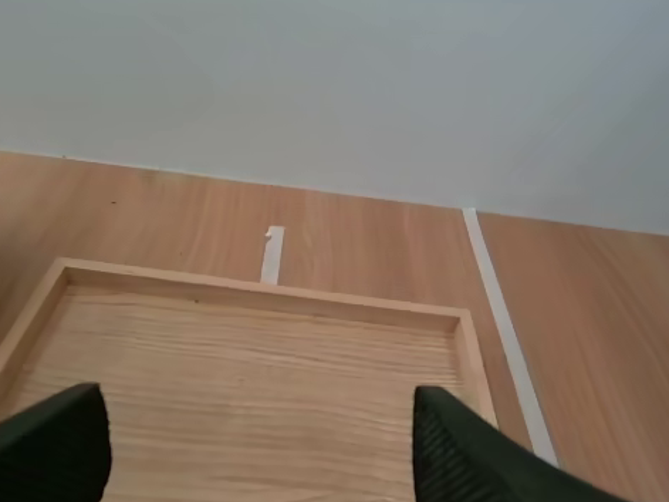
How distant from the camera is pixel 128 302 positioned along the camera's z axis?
0.333 m

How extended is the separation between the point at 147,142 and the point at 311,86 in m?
0.144

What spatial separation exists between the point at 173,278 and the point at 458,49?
10.05 inches

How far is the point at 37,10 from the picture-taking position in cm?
38.4

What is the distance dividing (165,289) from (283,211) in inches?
5.33

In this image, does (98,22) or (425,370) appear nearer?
(425,370)

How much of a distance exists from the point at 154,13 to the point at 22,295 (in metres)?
0.211

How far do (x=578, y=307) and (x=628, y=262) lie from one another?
90 millimetres

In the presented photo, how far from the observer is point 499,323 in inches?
14.89

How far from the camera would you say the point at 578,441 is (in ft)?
1.025

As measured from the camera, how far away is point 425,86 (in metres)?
0.417

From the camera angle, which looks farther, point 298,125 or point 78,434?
point 298,125

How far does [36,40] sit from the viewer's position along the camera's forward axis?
1.303ft

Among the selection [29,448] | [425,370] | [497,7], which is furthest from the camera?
[497,7]

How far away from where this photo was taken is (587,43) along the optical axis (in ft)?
1.297

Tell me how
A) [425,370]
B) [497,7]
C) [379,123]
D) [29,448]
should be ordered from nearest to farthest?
[29,448], [425,370], [497,7], [379,123]

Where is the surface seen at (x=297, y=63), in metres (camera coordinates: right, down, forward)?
(-0.027, -0.138, 0.406)

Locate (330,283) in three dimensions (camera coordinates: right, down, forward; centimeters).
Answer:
(-0.3, 2.3, 38.5)

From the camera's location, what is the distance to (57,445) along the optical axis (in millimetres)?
93

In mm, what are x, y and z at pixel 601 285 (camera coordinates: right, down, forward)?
(206, 26, 428)

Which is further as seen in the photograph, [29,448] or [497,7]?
[497,7]

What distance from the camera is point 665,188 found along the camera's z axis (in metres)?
0.470
